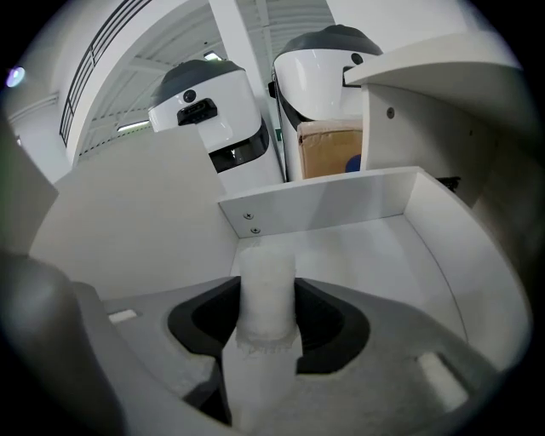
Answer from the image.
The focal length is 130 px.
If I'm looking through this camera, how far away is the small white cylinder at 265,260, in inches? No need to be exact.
3 inches
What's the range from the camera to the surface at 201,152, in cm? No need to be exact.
15 centimetres
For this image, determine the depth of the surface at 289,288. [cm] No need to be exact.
9 centimetres
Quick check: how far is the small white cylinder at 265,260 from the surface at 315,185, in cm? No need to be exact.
11 centimetres
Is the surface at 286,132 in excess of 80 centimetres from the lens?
no
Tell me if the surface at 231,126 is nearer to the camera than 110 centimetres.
yes
